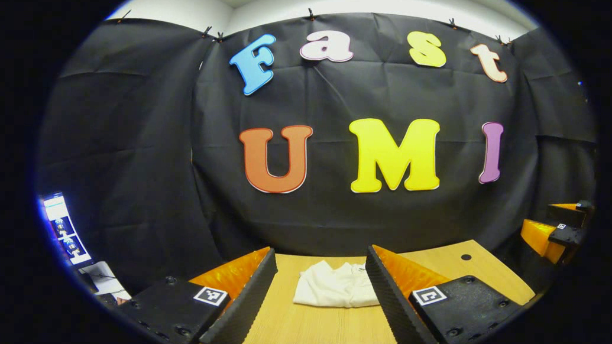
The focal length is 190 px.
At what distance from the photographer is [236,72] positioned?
76.5cm

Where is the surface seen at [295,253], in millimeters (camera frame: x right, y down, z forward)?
(-57, 429, 800)

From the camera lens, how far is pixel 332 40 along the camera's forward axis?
0.646 metres

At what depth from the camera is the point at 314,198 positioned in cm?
73.8

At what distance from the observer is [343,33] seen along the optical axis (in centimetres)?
63.2

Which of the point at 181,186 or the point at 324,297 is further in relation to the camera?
the point at 181,186

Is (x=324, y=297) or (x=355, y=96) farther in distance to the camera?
(x=355, y=96)

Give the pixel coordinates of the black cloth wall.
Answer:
(126, 150)

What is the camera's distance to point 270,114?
743 millimetres

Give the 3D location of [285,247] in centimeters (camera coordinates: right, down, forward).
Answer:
(-9.9, 39.2, 80.5)

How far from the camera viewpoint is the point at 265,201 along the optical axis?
78.7 centimetres

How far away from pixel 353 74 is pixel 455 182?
654mm

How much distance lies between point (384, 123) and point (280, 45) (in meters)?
0.642

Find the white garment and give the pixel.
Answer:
(336,286)

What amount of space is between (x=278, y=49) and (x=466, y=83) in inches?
35.42

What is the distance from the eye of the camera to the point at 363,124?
0.658 m

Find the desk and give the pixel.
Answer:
[327, 339]

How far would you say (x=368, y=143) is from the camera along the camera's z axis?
661 millimetres

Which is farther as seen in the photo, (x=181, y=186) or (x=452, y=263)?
(x=181, y=186)

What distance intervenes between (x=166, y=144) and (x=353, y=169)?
0.815 metres
